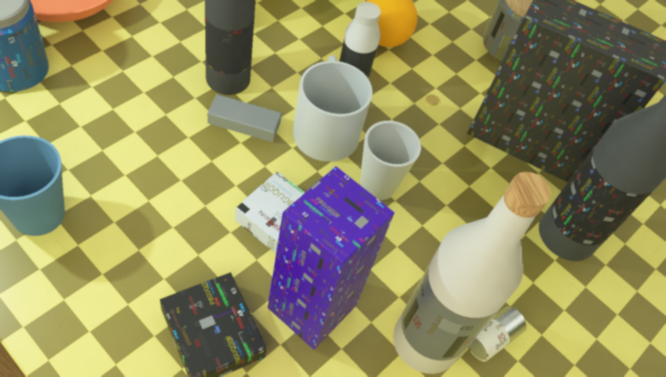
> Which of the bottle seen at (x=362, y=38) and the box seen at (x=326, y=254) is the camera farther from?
That's the bottle.
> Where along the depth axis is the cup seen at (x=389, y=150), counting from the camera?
Estimated at 33.1 inches.
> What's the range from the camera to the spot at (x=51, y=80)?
It's roughly 34.6 inches from the lens.
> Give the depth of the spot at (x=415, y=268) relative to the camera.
I'd say 31.6 inches.
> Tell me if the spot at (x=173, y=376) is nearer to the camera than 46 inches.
Yes.
